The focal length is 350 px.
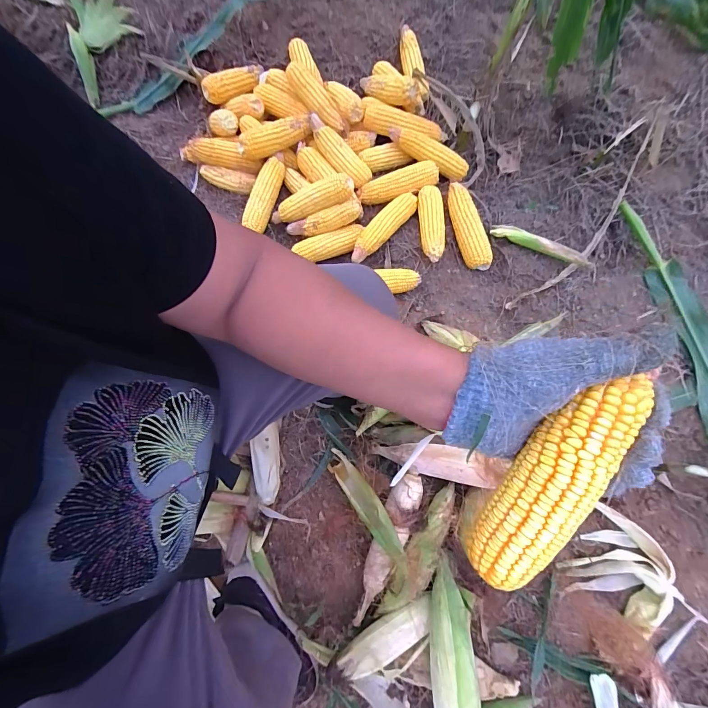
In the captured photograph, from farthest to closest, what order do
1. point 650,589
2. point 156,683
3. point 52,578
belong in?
point 650,589
point 156,683
point 52,578

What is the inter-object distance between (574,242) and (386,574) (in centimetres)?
80.5

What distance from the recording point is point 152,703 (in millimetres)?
305

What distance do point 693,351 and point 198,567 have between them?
0.98 metres

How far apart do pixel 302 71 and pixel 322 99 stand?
0.266 ft

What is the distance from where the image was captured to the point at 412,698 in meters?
0.61

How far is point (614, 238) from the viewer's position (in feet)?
2.62

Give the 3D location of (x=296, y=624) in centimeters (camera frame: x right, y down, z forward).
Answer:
(-10.8, 51.1, 64.8)

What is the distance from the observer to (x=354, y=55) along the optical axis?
38.49 inches

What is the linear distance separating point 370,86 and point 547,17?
1.745 ft

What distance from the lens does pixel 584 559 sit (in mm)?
640

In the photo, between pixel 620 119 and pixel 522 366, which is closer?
pixel 522 366

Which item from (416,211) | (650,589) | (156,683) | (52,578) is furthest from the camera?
(416,211)

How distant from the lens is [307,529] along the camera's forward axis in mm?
692

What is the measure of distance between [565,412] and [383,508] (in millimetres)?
466

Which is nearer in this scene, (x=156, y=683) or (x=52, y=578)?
(x=52, y=578)

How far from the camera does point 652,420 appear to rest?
227mm

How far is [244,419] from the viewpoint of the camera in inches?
16.47

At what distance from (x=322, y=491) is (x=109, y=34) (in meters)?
1.43

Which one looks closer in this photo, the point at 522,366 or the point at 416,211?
the point at 522,366

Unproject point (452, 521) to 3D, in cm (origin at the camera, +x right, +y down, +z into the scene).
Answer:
(17.9, 30.5, 62.7)

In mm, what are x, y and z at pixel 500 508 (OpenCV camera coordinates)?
(106, 113, 250)

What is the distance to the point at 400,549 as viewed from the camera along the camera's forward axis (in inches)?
23.31
